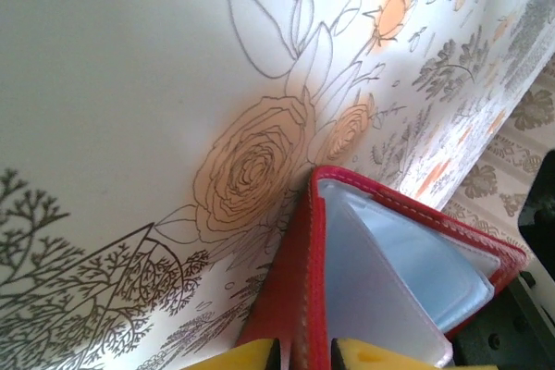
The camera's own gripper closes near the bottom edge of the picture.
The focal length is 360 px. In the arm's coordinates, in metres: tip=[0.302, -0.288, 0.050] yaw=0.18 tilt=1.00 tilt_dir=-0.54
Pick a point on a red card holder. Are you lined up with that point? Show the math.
Red card holder: at (305, 323)
Where the gripper would land, going straight down: (214, 275)
Gap right in the image ≈ 0.002 m
Gap up in the image ≈ 0.025 m, ignoring height (the point only appears below the landing spot because of the viewpoint)
Image right, in the arm's axes = (cos(yaw), sin(yaw)) = (cos(0.18), sin(0.18)) = (0.984, 0.179)
Image up, in the arm's axes = (-sin(yaw), cos(yaw)) = (-0.179, 0.984)
Move = gap right × image right + gap up × image up = 0.002 × (0.984, 0.179) + 0.025 × (-0.179, 0.984) = (-0.003, 0.025) m
Goal = tip + move = (0.302, -0.288) + (-0.003, 0.025) = (0.299, -0.263) m
Distance to move = √((-0.003)² + 0.025²) = 0.025 m
Lined up (within 0.02 m)? 0.025 ≥ 0.02, so no
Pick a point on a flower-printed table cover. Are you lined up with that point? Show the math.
Flower-printed table cover: at (169, 127)
Where the gripper would land, going straight down: (214, 275)
Gap right in the image ≈ 0.006 m, ignoring height (the point only appears left of the landing spot because of the viewpoint)
Gap up in the image ≈ 0.056 m
Image right, in the arm's axes = (cos(yaw), sin(yaw)) = (cos(0.18), sin(0.18)) = (0.984, 0.179)
Image up, in the arm's axes = (-sin(yaw), cos(yaw)) = (-0.179, 0.984)
Move = gap right × image right + gap up × image up = 0.006 × (0.984, 0.179) + 0.056 × (-0.179, 0.984) = (-0.004, 0.056) m
Goal = tip + move = (0.302, -0.288) + (-0.004, 0.056) = (0.298, -0.232) m
Distance to move = √((-0.004)² + 0.056²) = 0.056 m
Lined up (within 0.02 m)? 0.056 ≥ 0.02, so no
